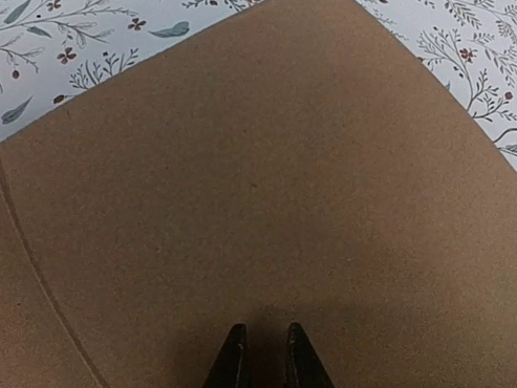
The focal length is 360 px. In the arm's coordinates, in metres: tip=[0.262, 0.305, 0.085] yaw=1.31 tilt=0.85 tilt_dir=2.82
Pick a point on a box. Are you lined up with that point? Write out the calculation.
Box: at (277, 173)
Spot straight below the gripper: (263, 334)
Gap right in the picture ≈ 0.006 m
Gap up in the picture ≈ 0.054 m
Picture right, in the arm's axes = (cos(yaw), sin(yaw)) = (cos(1.31), sin(1.31)) = (0.258, 0.966)
Picture up, in the arm's axes = (-sin(yaw), cos(yaw)) = (-0.966, 0.258)
Move = gap right × picture right + gap up × picture up = 0.006 × (0.258, 0.966) + 0.054 × (-0.966, 0.258) = (-0.051, 0.020) m
New position = tip + move = (0.262, 0.305) + (-0.051, 0.020) = (0.211, 0.325) m
Distance to move = √((-0.051)² + 0.020²) = 0.055 m
Lined up (within 0.02 m)? 0.055 ≥ 0.02, so no
